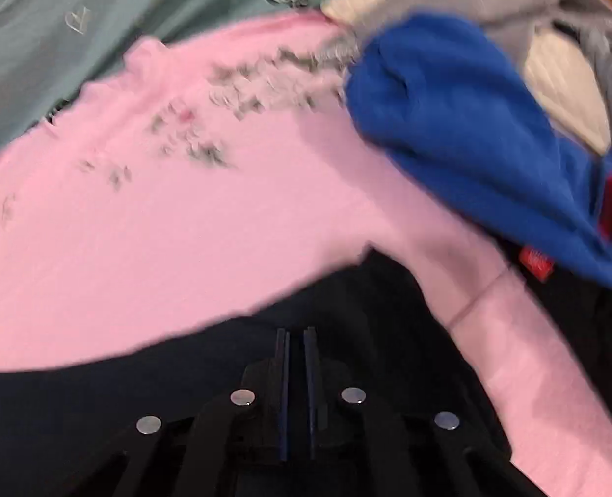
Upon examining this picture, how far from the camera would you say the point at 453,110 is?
0.173 metres

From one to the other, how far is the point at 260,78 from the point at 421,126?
22.6cm

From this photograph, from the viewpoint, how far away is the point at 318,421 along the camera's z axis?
0.067 meters

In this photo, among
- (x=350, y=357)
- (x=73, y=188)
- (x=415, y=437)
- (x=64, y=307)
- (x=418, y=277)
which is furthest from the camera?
(x=73, y=188)

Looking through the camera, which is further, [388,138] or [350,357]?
[388,138]

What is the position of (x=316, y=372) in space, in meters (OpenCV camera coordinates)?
(0.003, 0.037, 0.086)

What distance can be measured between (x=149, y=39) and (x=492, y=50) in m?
0.480

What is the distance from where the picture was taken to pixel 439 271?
0.543ft

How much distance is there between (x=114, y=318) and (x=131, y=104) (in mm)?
299

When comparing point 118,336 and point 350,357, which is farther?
point 118,336

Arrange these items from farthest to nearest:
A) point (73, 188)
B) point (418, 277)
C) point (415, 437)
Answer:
point (73, 188) > point (418, 277) > point (415, 437)

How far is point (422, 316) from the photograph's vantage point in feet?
0.457

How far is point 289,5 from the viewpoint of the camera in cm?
43.1

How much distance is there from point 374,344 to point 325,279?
0.134 feet

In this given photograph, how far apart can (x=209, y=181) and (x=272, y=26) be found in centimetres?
35.3

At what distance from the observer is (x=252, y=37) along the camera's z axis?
0.378 m

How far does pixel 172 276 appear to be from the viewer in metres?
0.191

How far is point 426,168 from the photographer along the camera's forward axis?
0.201 m

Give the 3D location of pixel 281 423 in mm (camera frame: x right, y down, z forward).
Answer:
(-6, 44, 66)

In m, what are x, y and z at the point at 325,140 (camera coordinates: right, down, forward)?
(0.017, -0.094, 0.249)

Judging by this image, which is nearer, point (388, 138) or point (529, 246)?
point (529, 246)

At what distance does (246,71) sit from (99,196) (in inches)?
9.21

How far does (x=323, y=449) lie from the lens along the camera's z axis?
0.060m
